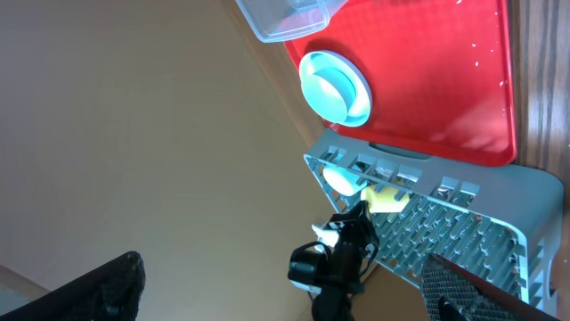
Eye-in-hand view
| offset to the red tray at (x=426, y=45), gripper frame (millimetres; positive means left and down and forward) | (-198, -49, 359) |
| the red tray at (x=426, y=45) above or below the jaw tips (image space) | above |
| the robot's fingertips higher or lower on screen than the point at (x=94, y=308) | higher |
